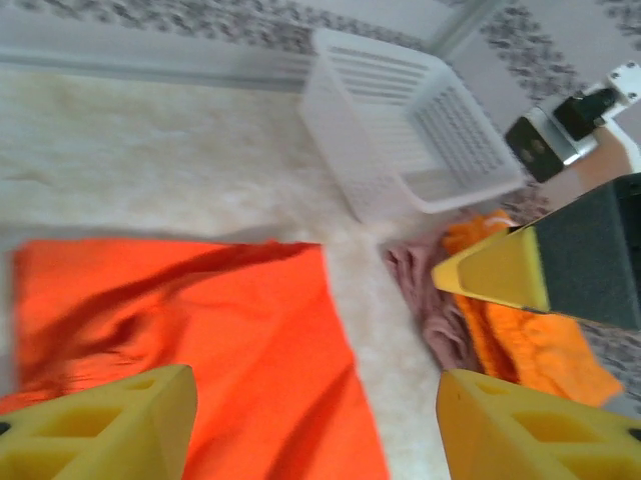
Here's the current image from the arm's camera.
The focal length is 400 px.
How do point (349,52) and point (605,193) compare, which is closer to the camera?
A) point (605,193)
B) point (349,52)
A
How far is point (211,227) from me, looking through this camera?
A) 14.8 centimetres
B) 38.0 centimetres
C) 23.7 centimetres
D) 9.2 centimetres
B
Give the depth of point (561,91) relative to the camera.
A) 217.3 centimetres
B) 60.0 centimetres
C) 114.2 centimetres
B
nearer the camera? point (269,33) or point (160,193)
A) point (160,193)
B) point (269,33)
A
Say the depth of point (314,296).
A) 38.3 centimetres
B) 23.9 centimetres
A
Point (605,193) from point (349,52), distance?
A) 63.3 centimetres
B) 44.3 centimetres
B
